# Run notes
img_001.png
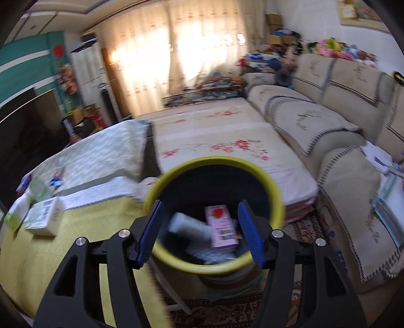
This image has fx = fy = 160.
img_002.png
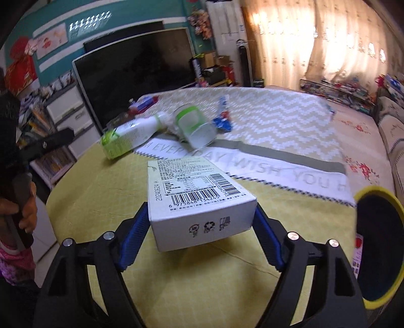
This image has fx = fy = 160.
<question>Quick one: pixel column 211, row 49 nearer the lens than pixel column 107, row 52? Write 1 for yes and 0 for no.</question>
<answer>0</answer>
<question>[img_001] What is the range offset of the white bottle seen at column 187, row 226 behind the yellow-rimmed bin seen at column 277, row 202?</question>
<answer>Something like 7.9 centimeters.</answer>
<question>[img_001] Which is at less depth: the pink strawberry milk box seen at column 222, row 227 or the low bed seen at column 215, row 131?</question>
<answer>Looks like the pink strawberry milk box.</answer>
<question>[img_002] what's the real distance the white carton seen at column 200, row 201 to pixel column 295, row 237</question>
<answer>Looks like 6.2 centimeters.</answer>
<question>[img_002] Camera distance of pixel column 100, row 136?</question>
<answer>Depth: 120.5 centimeters.</answer>
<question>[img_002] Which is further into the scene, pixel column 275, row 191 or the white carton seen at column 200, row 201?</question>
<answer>The more distant is pixel column 275, row 191.</answer>
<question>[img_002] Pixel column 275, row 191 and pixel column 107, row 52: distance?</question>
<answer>My estimate is 176.2 centimeters.</answer>
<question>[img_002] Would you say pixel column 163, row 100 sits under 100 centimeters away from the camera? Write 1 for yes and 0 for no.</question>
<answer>1</answer>
